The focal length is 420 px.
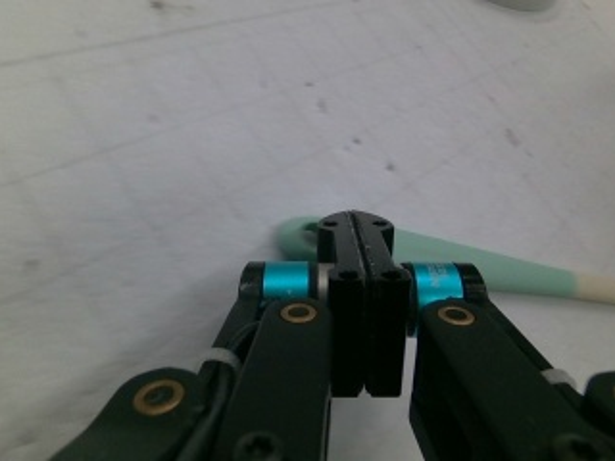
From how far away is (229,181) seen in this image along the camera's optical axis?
0.112 meters

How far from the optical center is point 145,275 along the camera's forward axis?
0.306 ft

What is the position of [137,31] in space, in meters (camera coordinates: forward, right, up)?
(0.121, -0.050, 0.058)

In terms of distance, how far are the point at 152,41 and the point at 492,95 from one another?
0.476 ft

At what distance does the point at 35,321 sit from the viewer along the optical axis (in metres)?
0.081

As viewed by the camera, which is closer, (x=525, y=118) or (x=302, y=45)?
(x=302, y=45)

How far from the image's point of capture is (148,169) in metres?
0.104

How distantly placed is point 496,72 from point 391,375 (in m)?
0.178

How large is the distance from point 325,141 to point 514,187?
3.26 inches

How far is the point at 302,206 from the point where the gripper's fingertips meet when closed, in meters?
0.019

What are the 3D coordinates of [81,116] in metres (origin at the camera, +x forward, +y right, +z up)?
(0.103, -0.056, 0.028)

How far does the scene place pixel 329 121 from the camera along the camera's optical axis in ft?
0.451

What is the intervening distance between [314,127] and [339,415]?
8.4 centimetres

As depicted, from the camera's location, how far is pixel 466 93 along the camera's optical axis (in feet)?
0.585

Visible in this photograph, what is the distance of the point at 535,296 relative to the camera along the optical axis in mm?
142

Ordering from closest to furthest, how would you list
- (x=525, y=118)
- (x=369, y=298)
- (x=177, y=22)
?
1. (x=369, y=298)
2. (x=177, y=22)
3. (x=525, y=118)

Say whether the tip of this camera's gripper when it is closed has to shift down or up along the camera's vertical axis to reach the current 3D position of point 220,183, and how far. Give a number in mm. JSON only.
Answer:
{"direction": "up", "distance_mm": 20}

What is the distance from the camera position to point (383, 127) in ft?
0.483

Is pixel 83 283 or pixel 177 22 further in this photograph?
pixel 177 22

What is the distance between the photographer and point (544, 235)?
0.159 meters

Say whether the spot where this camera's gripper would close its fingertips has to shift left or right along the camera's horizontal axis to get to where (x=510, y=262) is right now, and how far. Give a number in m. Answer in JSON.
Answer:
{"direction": "right", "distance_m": 0.055}

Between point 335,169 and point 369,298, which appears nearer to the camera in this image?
point 369,298

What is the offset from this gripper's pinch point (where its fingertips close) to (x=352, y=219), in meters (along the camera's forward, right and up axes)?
(-0.023, -0.001, 0.010)

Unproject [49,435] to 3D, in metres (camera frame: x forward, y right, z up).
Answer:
(0.075, -0.046, -0.037)

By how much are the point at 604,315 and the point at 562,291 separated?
27 millimetres

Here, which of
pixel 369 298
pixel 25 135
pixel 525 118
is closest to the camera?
pixel 369 298
